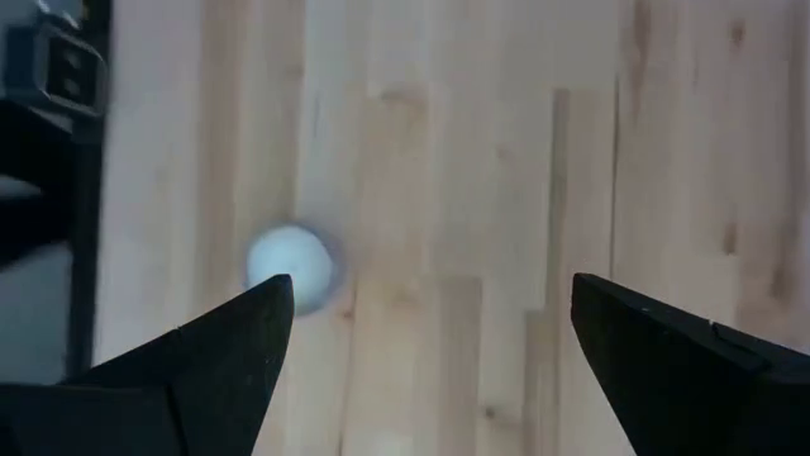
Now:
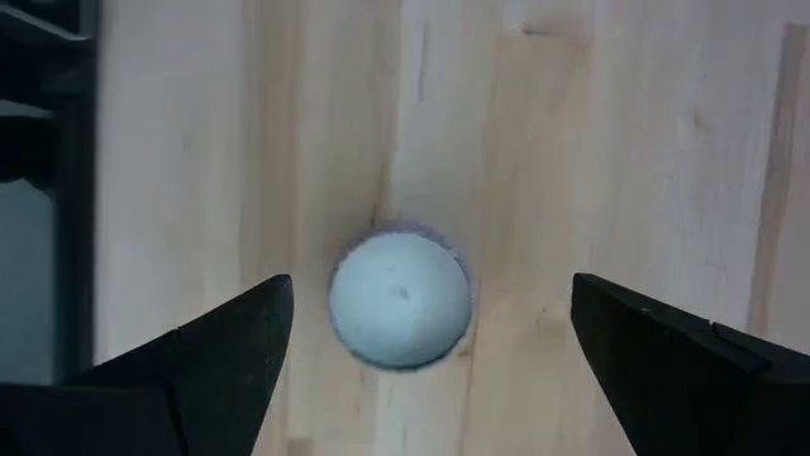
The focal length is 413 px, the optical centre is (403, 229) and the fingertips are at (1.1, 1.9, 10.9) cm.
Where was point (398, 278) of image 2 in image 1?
[288, 258]
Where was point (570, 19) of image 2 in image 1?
[414, 88]
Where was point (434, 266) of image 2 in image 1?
[311, 251]
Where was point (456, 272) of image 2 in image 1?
[323, 254]
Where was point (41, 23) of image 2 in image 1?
[72, 104]
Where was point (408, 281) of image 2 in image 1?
[295, 261]
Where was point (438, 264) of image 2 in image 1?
[314, 249]
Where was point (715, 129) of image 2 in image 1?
[514, 158]
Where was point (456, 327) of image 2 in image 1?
[325, 290]
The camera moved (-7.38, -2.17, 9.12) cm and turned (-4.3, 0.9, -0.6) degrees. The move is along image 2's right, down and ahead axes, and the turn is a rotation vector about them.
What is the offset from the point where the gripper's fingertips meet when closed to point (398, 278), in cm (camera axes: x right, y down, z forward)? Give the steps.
Same point in image 1: (288, 258)
Lens distortion: small
Without the rotation = (288, 258) rotated by (4.3, -0.9, 0.6) degrees = (281, 226)
Shift in x = 281 - 398 = -117 px
Pixels from centre = 281 - 403 = -122 px
Depth = (focal length · move right - pixels from centre · move ahead) / shift = (413 · (-7.38) - (-122) · 9.12) / (-117) = (-3047.94 - (-1112.64)) / (-117) = -1935.3 / (-117) = 16.5 cm
Right of the camera = (x - centre x) · depth / focal length = (398 - 403) · 16.5 / 413 = -0.2 cm
Down from the camera = (y - centre y) · depth / focal length = (278 - 229) · 16.5 / 413 = 2.0 cm
From the fingertips = (right, down, depth) - fingertips = (-0.2, 2.0, 16.5) - (1.1, 1.9, 10.9) = (-1.3, 0.1, 5.6) cm
Between the fingers? no
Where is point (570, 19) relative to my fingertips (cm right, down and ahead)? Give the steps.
Same point in image 1: (414, 88)
Lens distortion: small
Without the rotation = (414, 88) rotated by (4.3, -0.9, 0.6) degrees = (409, 53)
Shift in x = 409 - 570 = -161 px
Pixels from centre = 409 - 403 = 6 px
Depth = (focal length · move right - pixels from centre · move ahead) / shift = (413 · (-7.38) - 6 · 9.12) / (-161) = (-3047.94 - 54.72) / (-161) = -3102.66 / (-161) = 19.3 cm
Right of the camera = (x - centre x) · depth / focal length = (570 - 403) · 19.3 / 413 = 7.8 cm
Down from the camera = (y - centre y) · depth / focal length = (19 - 229) · 19.3 / 413 = -9.8 cm
From the fingertips = (right, down, depth) - fingertips = (7.8, -9.8, 19.3) - (1.1, 1.9, 10.9) = (6.7, -11.7, 8.4) cm
Between the fingers? no
